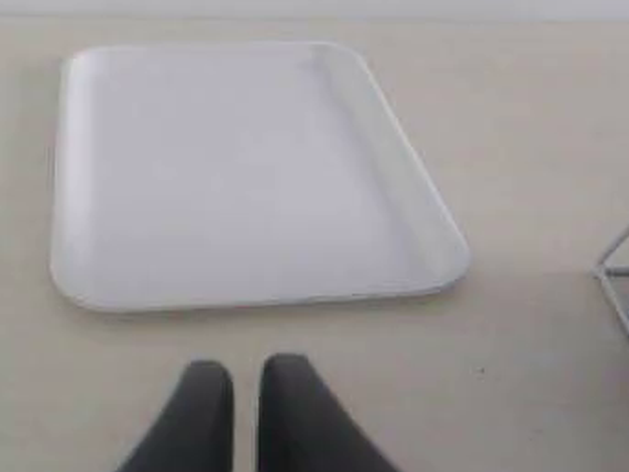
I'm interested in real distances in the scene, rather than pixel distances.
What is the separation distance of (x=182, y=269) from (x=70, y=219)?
67mm

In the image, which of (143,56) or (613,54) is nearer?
(143,56)

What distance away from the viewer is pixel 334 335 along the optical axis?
39.6 centimetres

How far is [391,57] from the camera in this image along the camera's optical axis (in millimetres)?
635

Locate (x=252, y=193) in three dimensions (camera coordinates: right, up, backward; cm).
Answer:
(-3.3, 2.2, -47.7)

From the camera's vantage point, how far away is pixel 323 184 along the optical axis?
0.489 meters

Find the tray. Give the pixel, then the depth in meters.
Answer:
[241, 173], 0.493 meters

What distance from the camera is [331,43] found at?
619 mm

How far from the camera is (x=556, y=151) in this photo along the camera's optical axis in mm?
543

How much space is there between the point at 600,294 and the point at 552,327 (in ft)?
0.125

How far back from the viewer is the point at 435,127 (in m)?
0.558

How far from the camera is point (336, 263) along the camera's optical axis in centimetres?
43.4

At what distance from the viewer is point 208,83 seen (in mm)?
576

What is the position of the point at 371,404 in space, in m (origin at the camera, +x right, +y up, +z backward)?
(0.022, -0.067, -0.365)

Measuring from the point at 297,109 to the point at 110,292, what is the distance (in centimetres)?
20.6

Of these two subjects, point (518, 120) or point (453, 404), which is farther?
point (518, 120)

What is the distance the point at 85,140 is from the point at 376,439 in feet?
0.837

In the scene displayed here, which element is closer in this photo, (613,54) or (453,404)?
(453,404)
